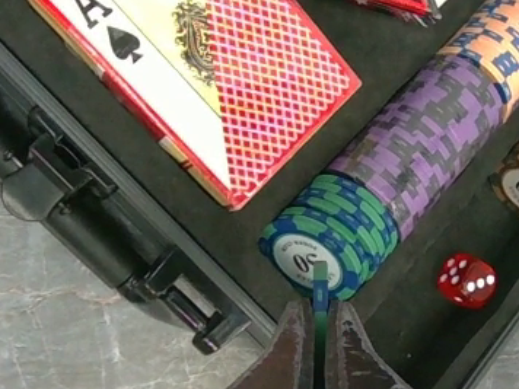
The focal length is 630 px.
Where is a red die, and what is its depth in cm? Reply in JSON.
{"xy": [468, 276], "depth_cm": 25.9}
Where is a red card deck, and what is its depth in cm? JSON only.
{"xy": [194, 34], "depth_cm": 19.6}
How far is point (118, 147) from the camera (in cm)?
19.4
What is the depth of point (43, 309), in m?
0.247
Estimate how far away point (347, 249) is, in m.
0.211
